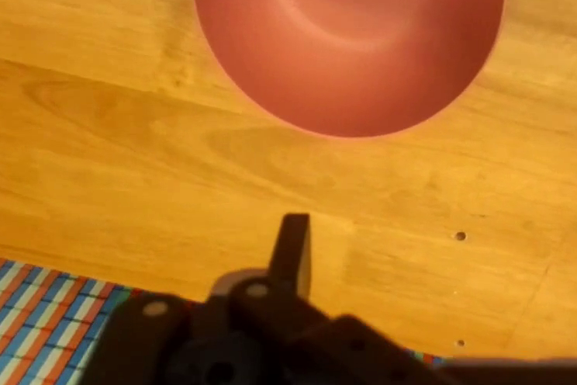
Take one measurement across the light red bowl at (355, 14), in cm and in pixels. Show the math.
Physical size ~ 17.0 cm
Edges: (198, 14), (501, 14)
Apparent size = 501 - 198 = 303 px
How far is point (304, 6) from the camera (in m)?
0.373
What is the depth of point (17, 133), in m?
0.462
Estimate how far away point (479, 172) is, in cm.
43.2
